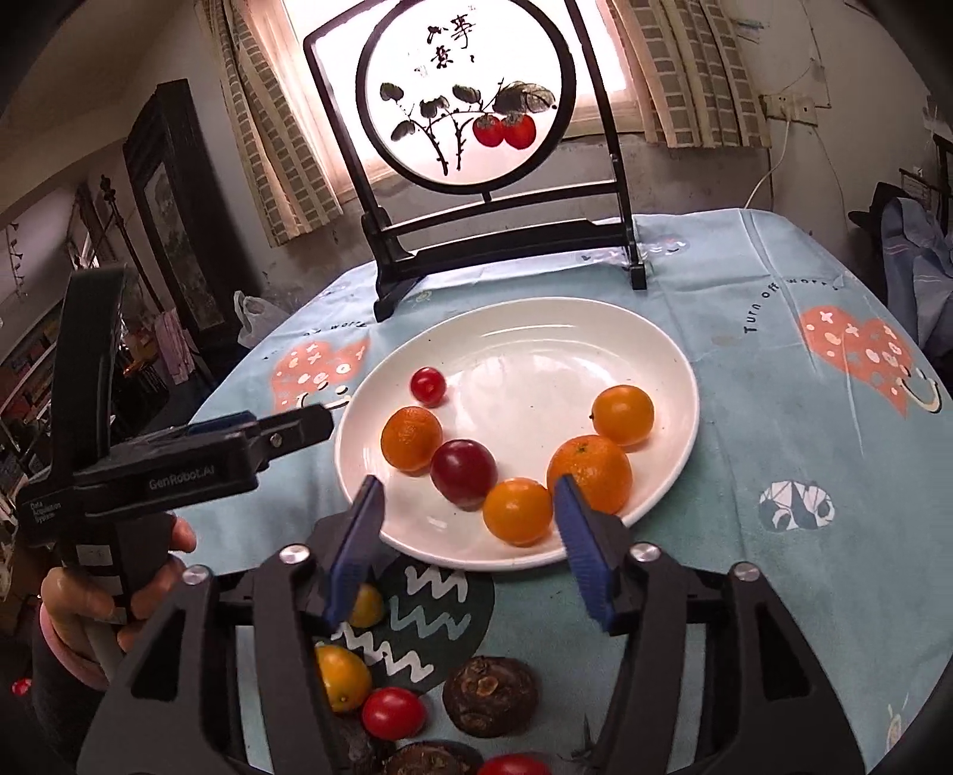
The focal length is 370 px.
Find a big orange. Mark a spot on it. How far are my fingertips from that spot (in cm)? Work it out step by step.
Where the fingertips would meet: pixel (475, 490), depth ≈ 12.9 cm
Big orange: pixel (411, 434), depth ≈ 23.4 cm
Forward = object depth − fingertip depth = 23.4 − 12.9 = 10.5 cm
Right of the fingertips ≈ -4.0 cm
Down from the fingertips ≈ -0.7 cm
Straight-line distance = √(forward² + right² + down²) = √(10.5² + (-4.0)² + (-0.7)²) = 11.3 cm
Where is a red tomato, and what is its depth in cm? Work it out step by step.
Pixel: (428, 386)
Opposite edges: (415, 372), (441, 399)
Size in the image = √((441 − 415)² + (399 − 372)²) = 37 px
Real size ≈ 3.0 cm
Distance = focal length × real size ÷ size in the image = 370 × 3.0 ÷ 37 = 30.0 cm
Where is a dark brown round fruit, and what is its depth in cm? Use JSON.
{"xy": [491, 698], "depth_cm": 11.5}
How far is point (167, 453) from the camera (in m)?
0.09
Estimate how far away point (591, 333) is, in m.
0.30
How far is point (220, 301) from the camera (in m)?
1.34
